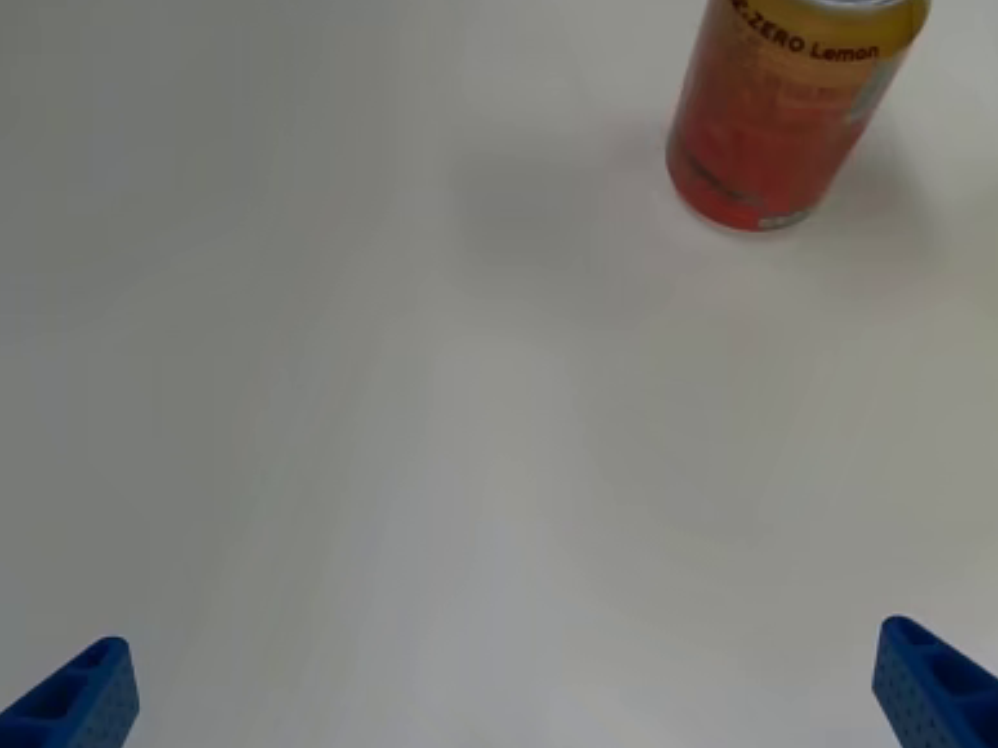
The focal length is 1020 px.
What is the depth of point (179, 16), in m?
0.422
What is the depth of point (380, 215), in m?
0.393
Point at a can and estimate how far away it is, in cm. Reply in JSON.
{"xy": [798, 32], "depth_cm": 29.6}
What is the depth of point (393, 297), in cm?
37.9
